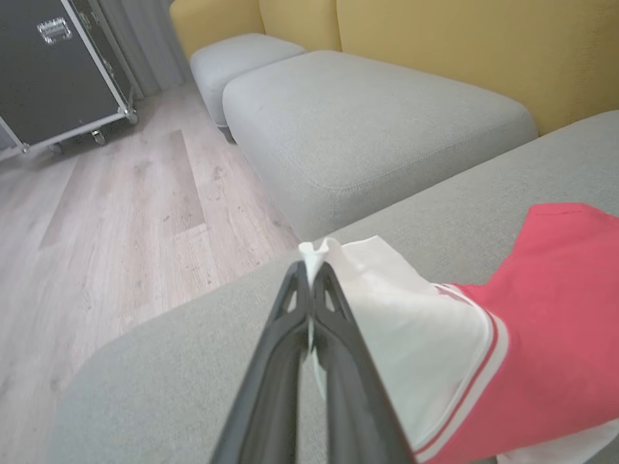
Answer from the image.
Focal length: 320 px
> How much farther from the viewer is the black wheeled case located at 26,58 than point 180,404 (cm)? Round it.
That's about 146 cm.
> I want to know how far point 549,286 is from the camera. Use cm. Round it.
I'd estimate 27 cm.
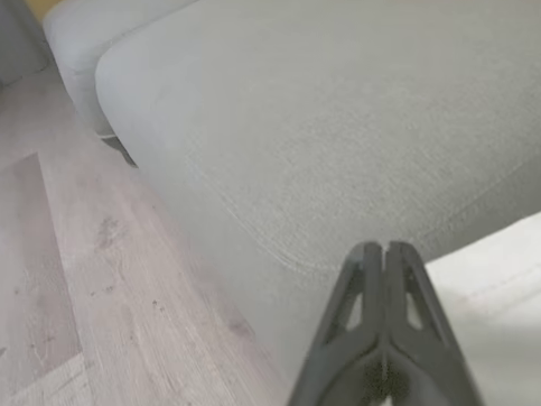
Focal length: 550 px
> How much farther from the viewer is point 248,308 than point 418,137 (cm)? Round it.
That's about 9 cm.
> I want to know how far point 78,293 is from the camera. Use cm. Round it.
I'd estimate 118 cm.
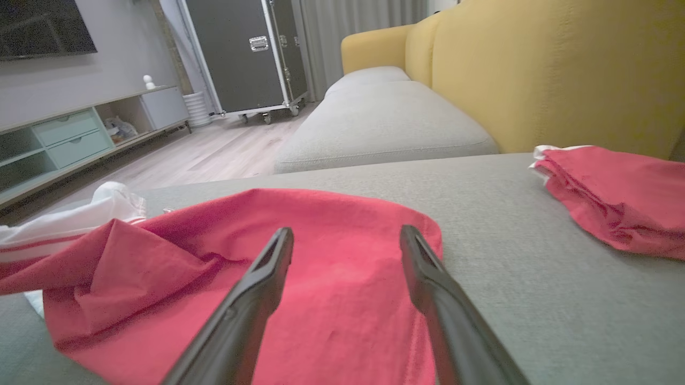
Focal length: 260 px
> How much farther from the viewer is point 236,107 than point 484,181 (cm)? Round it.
That's about 225 cm.
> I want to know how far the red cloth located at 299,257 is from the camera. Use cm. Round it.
I'd estimate 21 cm.
